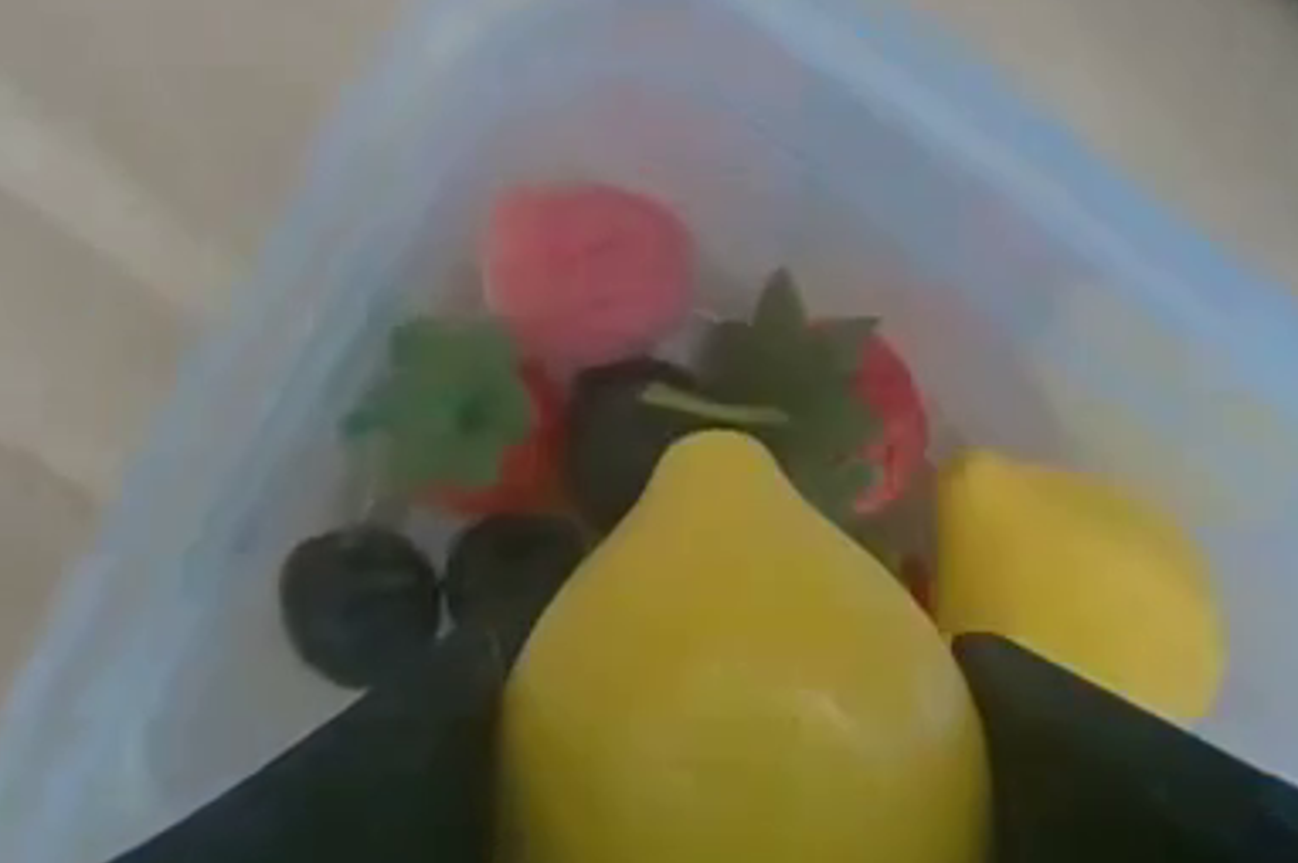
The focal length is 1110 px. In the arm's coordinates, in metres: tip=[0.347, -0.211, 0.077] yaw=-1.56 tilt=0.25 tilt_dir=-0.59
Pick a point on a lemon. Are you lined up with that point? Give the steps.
Lemon: at (739, 762)
Going straight down, the gripper lands at: (742, 698)
Offset right in the image ≈ -0.006 m
Offset up in the image ≈ 0.004 m
Image right, in the arm's axes = (cos(yaw), sin(yaw)) = (cos(-1.56), sin(-1.56)) = (0.011, -1.000)
Image up, in the arm's axes = (-sin(yaw), cos(yaw)) = (1.000, 0.011)
Move = offset right × image right + offset up × image up = -0.006 × (0.011, -1.000) + 0.004 × (1.000, 0.011) = (0.004, 0.006) m
Goal = tip + move = (0.347, -0.211) + (0.004, 0.006) = (0.351, -0.205) m
Distance to move = √(0.004² + 0.006²) = 0.007 m
Lined up (within 0.02 m)? 0.007 < 0.02, so yes
